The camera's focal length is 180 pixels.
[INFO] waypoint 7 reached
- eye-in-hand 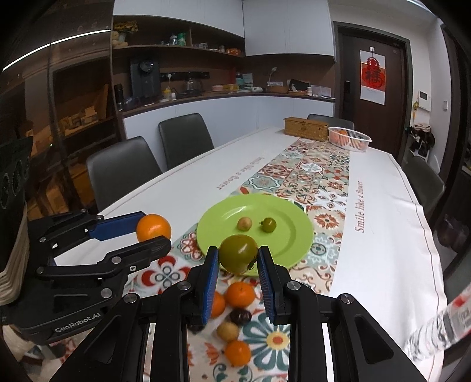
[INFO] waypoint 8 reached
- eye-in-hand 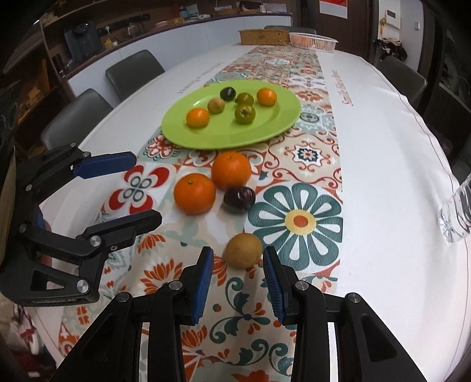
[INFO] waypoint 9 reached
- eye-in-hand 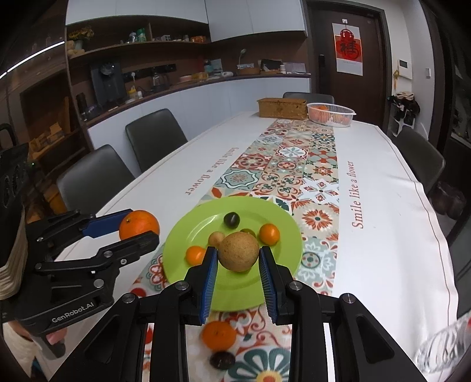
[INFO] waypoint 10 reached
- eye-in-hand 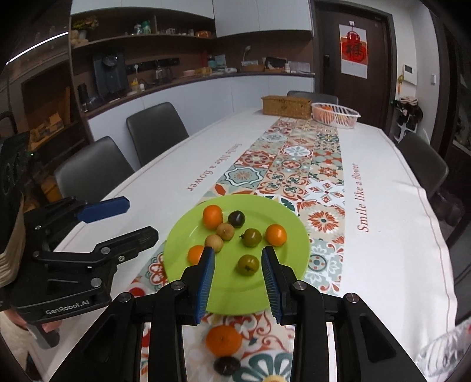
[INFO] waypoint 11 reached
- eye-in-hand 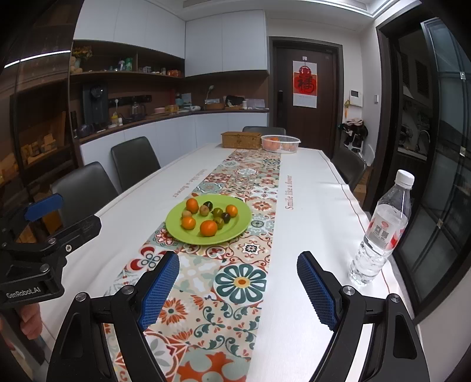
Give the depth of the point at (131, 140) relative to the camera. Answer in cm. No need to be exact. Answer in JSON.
{"value_cm": 109}
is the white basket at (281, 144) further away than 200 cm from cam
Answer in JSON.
{"value": false}
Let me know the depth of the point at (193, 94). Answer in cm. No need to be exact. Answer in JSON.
{"value_cm": 214}
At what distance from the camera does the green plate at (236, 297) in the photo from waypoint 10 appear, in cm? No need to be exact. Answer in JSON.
{"value_cm": 20}
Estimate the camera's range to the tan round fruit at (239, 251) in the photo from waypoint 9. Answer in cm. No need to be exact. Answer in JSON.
{"value_cm": 11}
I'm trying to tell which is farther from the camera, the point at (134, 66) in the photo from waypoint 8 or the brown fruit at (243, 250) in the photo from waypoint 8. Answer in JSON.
{"value": "point at (134, 66) in the photo from waypoint 8"}
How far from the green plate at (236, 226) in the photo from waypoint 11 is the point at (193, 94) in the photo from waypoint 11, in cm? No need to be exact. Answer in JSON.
{"value_cm": 238}
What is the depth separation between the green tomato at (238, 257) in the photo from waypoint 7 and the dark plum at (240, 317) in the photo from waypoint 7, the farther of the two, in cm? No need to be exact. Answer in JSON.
{"value_cm": 8}
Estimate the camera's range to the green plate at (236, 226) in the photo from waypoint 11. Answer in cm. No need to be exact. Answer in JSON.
{"value_cm": 42}
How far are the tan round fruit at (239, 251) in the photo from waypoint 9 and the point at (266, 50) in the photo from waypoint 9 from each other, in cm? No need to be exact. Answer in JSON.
{"value_cm": 223}
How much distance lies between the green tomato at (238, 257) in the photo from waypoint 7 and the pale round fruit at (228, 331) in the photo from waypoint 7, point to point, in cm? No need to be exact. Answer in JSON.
{"value_cm": 13}
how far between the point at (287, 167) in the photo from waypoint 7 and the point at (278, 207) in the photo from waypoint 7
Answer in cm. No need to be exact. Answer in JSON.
{"value_cm": 26}
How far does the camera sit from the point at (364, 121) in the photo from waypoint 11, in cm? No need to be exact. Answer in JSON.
{"value_cm": 168}
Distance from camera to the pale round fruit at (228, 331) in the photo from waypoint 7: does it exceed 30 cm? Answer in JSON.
{"value": false}
